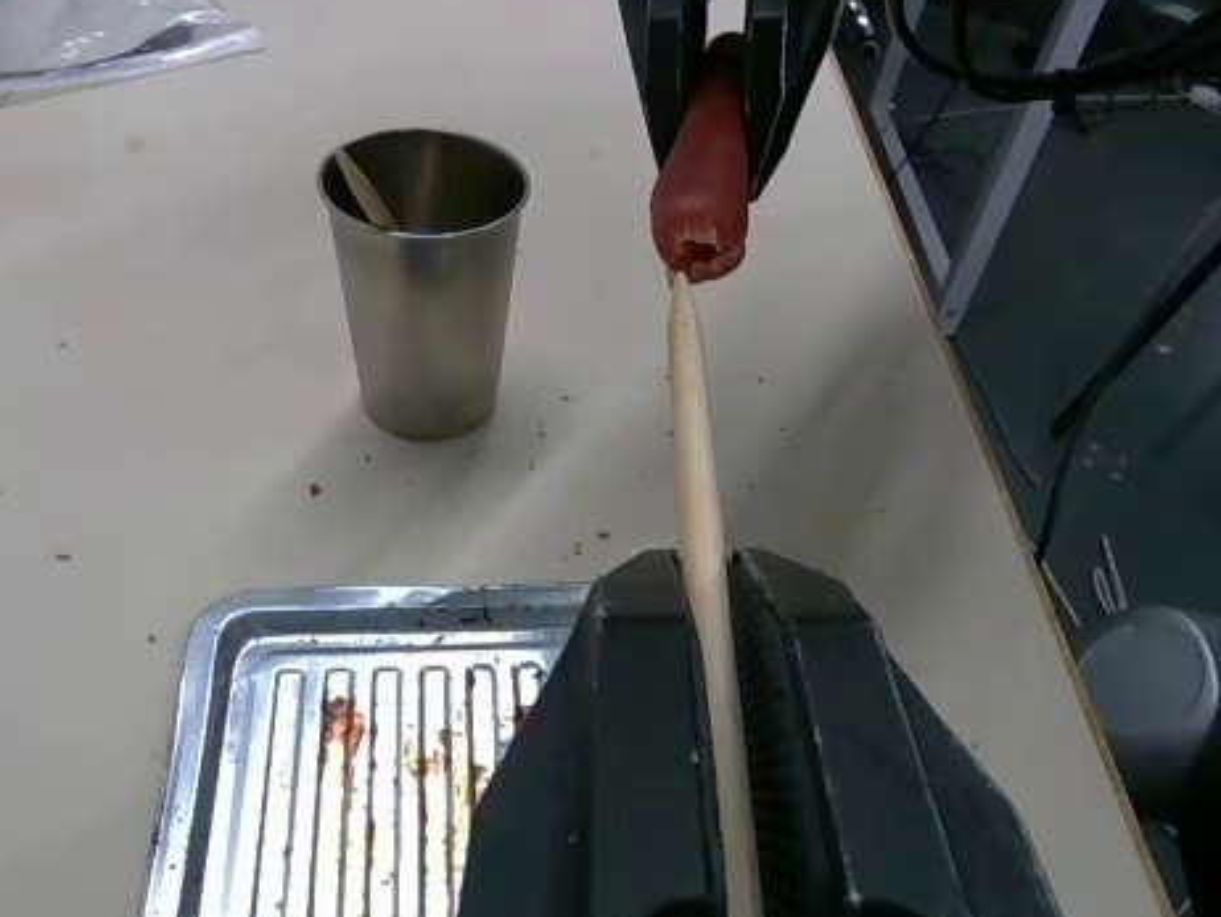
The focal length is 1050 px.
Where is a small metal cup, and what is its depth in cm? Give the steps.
Location: (429, 286)
Edge pixels: (422, 130), (422, 440)
Span in pixels = 440 - 130 = 310 px
True span ≈ 9.3 cm
Distance = focal length · true span / span in pixels = 1050 · 9.3 / 310 = 31.5 cm
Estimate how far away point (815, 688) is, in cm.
7.0
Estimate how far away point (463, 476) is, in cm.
32.4
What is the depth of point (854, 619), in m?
0.08
